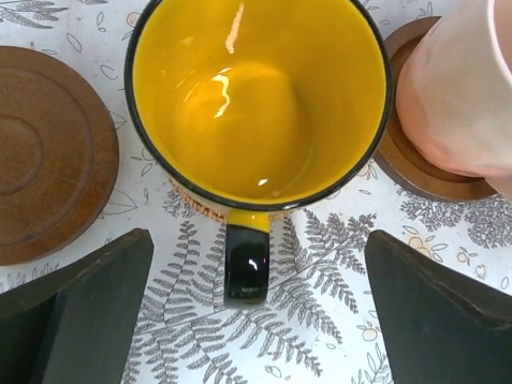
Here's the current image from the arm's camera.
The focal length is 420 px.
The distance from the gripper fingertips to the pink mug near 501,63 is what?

About 0.105 m

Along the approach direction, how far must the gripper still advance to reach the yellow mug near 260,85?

About 0.097 m

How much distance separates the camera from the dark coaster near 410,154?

About 0.228 m

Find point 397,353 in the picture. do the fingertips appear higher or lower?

Higher

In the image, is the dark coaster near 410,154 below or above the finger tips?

Above

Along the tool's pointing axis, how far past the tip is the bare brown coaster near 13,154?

About 0.061 m

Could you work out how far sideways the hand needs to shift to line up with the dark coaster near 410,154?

Right 0.082 m

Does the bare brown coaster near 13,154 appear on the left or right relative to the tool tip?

Left

